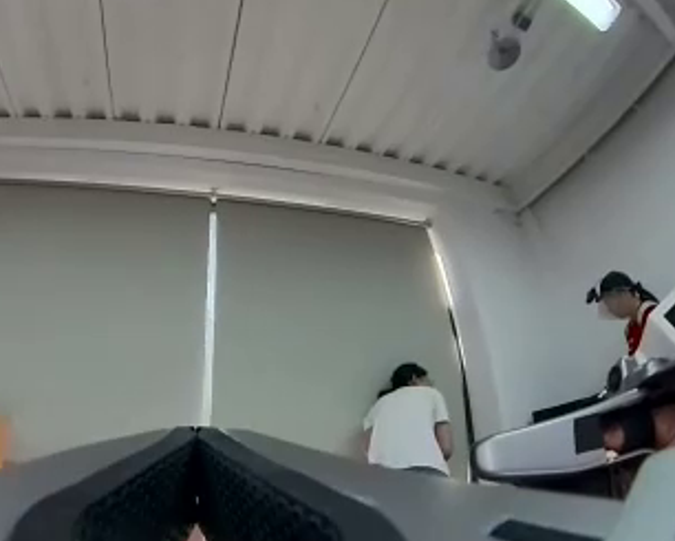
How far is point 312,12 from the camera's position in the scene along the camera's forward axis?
1.502 metres

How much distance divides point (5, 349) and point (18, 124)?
149.3 cm

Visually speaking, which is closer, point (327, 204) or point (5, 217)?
point (5, 217)

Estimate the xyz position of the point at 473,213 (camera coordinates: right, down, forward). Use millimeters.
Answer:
(1139, -461, 2910)

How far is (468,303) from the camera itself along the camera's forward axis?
2480 millimetres

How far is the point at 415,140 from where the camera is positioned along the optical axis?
249.2 cm

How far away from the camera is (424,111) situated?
89.06 inches

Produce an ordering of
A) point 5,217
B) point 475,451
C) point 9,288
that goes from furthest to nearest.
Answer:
point 475,451
point 5,217
point 9,288

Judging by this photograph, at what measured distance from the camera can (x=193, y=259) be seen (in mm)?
1802

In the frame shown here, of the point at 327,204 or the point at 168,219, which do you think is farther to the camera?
the point at 327,204

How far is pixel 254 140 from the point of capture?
2.083 m

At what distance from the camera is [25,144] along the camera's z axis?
137.4 cm

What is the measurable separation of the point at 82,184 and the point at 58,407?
1420 mm

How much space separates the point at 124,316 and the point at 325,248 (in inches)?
53.34

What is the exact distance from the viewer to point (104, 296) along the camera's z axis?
1451 mm

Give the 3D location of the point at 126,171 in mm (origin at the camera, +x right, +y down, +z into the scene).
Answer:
(-1255, -646, 1716)

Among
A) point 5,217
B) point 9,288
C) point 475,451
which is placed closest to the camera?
point 9,288

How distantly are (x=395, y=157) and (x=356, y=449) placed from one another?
2020 mm

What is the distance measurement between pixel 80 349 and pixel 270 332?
103.5 cm

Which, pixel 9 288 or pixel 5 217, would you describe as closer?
pixel 9 288

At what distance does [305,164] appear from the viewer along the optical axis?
7.260 feet

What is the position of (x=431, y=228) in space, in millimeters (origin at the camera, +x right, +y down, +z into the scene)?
(769, -334, 2875)

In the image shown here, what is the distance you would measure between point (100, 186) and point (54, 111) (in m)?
0.613
